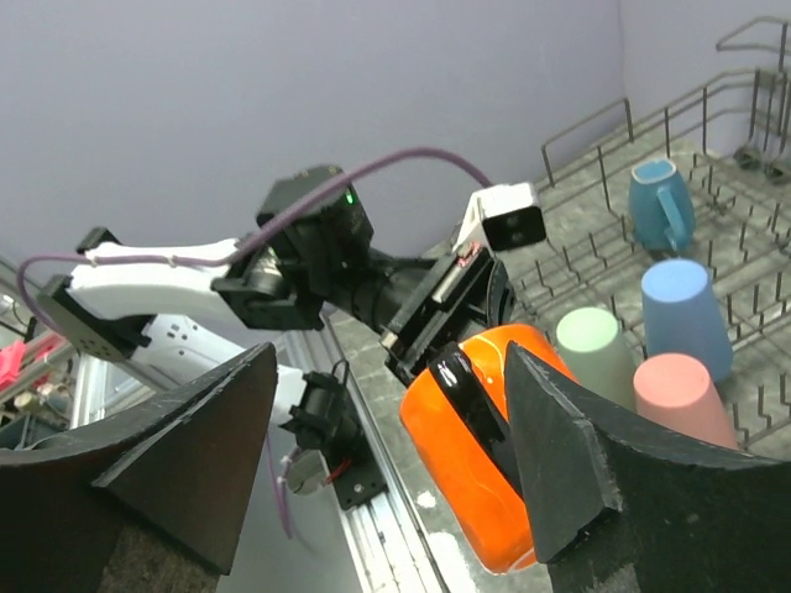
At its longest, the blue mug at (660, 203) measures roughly 4.9 inches.
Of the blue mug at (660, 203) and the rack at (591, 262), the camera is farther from the rack.
